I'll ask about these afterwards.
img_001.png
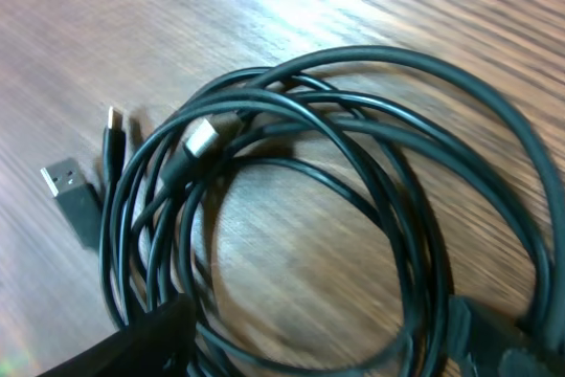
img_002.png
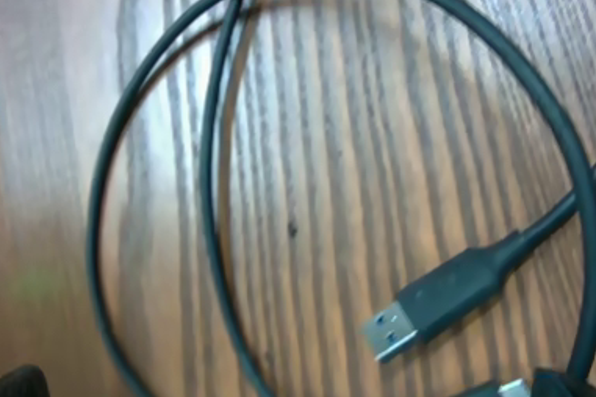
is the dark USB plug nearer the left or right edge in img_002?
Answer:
Right
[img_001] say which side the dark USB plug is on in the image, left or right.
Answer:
Left
